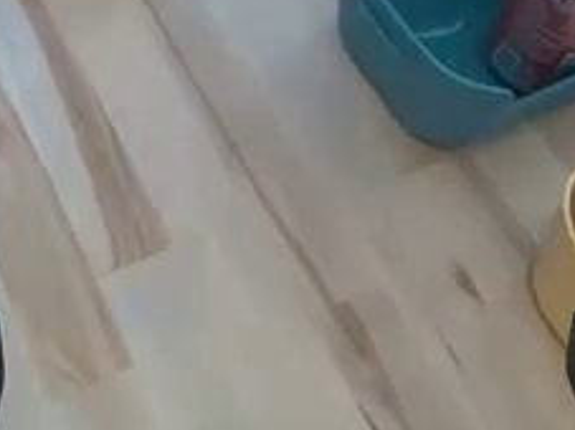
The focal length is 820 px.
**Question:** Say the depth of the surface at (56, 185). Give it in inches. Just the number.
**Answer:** 17.1

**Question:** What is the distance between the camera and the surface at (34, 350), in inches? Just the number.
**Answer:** 15.5

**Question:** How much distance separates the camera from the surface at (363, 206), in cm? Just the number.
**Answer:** 45.1

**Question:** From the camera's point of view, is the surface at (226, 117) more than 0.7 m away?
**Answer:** No

